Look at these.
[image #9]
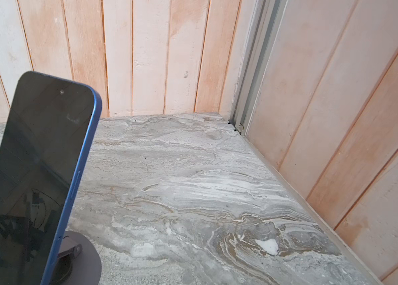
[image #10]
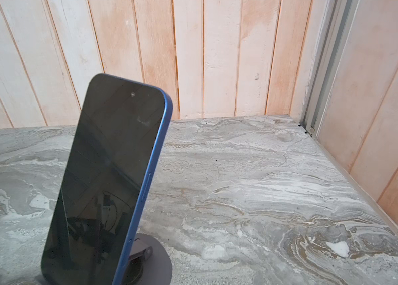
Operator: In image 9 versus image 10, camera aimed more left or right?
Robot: right
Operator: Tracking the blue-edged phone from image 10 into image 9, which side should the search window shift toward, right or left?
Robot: left
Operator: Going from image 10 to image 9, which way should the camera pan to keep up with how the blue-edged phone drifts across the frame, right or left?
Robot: left
